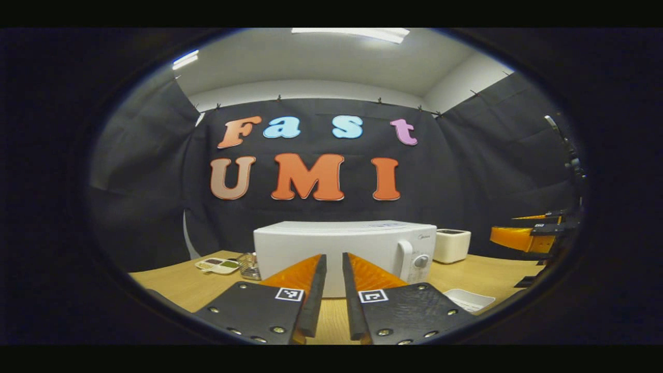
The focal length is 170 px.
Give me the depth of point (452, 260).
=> The depth is 16.4 inches.
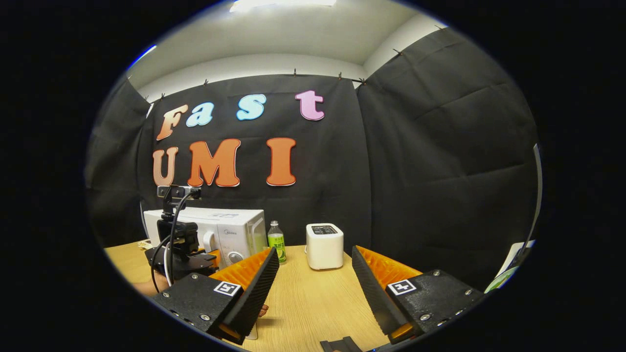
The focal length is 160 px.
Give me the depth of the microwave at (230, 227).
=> The depth is 13.3 inches.
